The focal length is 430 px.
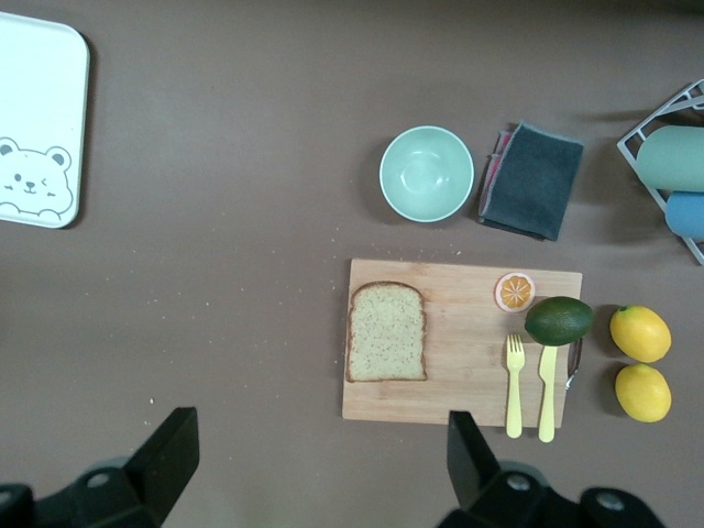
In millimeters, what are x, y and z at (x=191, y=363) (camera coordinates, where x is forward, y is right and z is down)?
(623, -239, 143)

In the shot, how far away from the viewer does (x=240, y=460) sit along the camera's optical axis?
645 millimetres

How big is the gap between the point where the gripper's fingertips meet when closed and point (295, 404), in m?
0.498

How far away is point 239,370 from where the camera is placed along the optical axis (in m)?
0.625

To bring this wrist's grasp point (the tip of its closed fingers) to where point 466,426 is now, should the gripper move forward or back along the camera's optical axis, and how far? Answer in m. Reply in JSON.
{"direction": "back", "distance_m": 0.031}

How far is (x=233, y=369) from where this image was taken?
2.050 feet

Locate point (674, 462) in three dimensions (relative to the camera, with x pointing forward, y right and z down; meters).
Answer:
(0.652, 0.495, 0.304)

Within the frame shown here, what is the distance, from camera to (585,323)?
21.43 inches

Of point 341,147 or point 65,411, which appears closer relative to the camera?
point 341,147

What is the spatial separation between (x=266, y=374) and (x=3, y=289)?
1.295ft

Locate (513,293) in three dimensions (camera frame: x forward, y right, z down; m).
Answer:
(0.594, 0.221, 0.038)

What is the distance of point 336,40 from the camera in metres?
0.563

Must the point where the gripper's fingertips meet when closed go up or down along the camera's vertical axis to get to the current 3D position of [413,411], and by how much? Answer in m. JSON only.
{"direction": "down", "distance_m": 0.154}

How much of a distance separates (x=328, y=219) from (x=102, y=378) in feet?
1.344

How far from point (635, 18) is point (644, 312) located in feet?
1.299

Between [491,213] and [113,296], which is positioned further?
[113,296]

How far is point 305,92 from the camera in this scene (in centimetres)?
57.2

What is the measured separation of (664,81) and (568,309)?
1.123 feet

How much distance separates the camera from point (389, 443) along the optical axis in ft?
2.112

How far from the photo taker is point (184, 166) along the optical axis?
0.583 metres

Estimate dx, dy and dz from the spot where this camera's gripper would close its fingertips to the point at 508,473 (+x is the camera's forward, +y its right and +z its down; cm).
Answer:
(-5.4, 5.1, -0.6)

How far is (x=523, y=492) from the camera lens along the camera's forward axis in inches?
3.93

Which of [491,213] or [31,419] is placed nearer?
[491,213]

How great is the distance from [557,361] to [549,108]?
35.6 centimetres

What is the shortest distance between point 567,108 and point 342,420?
0.548 m
